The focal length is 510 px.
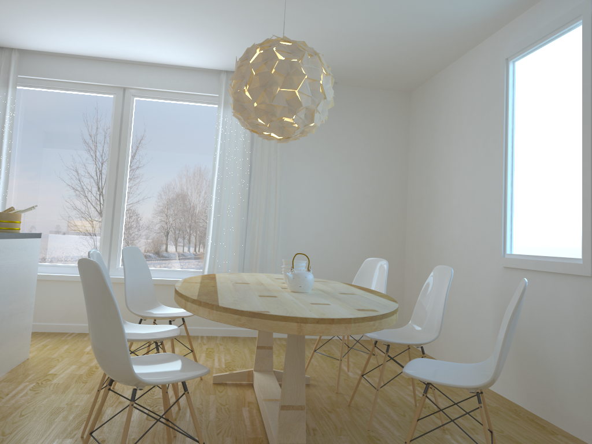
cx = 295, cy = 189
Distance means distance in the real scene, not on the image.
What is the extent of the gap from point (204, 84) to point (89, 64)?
1.15 meters

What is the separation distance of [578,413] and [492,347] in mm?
911

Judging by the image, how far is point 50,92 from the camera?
5165 millimetres

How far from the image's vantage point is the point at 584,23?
2.95 m

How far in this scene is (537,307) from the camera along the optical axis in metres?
3.27

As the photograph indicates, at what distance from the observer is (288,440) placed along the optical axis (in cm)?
230

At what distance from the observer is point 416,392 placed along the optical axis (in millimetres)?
3555

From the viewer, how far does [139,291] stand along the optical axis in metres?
3.55

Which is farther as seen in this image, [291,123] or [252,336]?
[252,336]

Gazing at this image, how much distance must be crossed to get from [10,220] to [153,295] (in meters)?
1.14

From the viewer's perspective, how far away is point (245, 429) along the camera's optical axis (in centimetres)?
269

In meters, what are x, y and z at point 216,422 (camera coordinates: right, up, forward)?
(-0.43, -1.26, 2.77)

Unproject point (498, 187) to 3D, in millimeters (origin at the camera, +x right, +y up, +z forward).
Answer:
(1508, 16, 3818)

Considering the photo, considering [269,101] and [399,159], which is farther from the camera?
[399,159]

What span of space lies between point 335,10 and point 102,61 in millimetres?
2652

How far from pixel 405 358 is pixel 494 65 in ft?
8.61

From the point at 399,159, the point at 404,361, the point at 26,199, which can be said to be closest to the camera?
the point at 404,361

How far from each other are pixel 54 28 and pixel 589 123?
416 centimetres

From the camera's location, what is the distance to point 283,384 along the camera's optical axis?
232 cm

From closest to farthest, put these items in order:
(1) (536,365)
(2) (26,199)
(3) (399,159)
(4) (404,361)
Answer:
1. (1) (536,365)
2. (4) (404,361)
3. (2) (26,199)
4. (3) (399,159)

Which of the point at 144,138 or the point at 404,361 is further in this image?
the point at 144,138

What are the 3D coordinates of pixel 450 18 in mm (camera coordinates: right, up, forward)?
(1142, 1271, 3793)

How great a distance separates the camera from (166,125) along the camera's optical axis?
5326 mm
